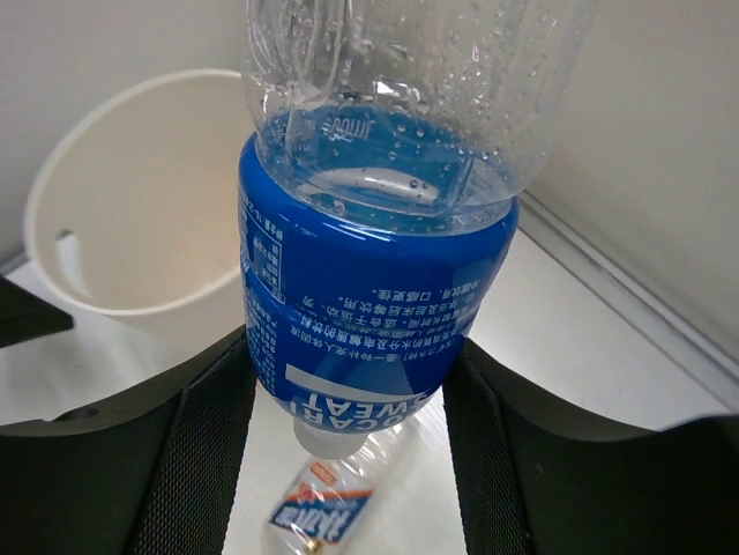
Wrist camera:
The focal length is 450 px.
Compared to the spot at pixel (x=245, y=475), how much farther from the lens is the spot at pixel (x=17, y=121)? I need it in cm. No need to be exact. Spell it out. ten centimetres
Is the spot at pixel (x=360, y=383) farther from the camera than the spot at pixel (x=58, y=384), or is it the other way around? the spot at pixel (x=58, y=384)
Out of the spot at pixel (x=107, y=135) and the spot at pixel (x=42, y=88), which is closer in? the spot at pixel (x=107, y=135)
Let me check the distance from the spot at pixel (x=58, y=384) to the spot at pixel (x=71, y=153). I need it in cm. No need to be exact. Spell it out. thirty-two centimetres
How far off is the spot at pixel (x=71, y=153) from whoever took this picture? I need it in cm. No need to be exact. Spell it out. thirty-two centimetres
